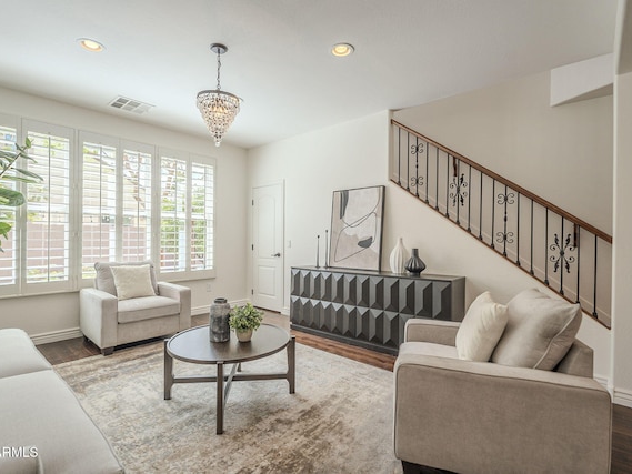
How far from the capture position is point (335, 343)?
12.6 ft

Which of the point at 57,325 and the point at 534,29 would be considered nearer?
the point at 534,29

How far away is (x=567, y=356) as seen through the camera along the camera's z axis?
1.61 m

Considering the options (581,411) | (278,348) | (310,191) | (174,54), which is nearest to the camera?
(581,411)

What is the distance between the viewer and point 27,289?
141 inches

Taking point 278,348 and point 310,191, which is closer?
point 278,348

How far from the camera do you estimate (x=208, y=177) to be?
5235 mm

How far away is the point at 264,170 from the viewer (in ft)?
18.4

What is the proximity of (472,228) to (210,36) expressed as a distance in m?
3.30

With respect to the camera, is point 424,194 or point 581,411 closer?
point 581,411

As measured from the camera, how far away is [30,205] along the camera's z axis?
3567mm

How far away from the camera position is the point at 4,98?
138 inches

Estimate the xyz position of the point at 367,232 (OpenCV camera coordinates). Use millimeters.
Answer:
(653, -57, 4240)

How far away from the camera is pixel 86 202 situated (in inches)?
156

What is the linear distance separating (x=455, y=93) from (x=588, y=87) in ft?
3.69

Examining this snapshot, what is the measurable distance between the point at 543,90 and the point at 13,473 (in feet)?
15.0

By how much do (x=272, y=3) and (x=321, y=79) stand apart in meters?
1.12

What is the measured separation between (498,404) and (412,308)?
6.16ft

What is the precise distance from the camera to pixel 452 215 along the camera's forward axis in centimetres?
401

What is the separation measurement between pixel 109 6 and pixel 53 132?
2.24 metres

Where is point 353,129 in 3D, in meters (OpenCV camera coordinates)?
(0.51, -1.45, 4.46)

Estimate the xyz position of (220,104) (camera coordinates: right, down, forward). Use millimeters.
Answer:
(-780, -1078, 2691)

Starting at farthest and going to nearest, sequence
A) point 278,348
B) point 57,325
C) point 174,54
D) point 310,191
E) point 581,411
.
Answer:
1. point 310,191
2. point 57,325
3. point 174,54
4. point 278,348
5. point 581,411
